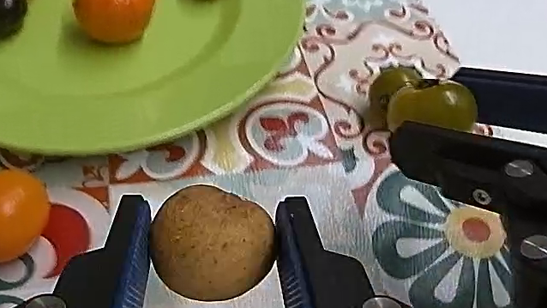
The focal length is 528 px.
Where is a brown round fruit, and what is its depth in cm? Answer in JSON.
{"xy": [212, 243], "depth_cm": 10.6}
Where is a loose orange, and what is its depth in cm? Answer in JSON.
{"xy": [3, 214], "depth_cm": 17.1}
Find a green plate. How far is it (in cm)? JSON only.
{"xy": [47, 95], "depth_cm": 23.2}
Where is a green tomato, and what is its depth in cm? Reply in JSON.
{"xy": [433, 106], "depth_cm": 15.8}
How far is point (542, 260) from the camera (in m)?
0.085
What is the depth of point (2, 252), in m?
0.170
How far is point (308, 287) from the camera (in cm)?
8.5
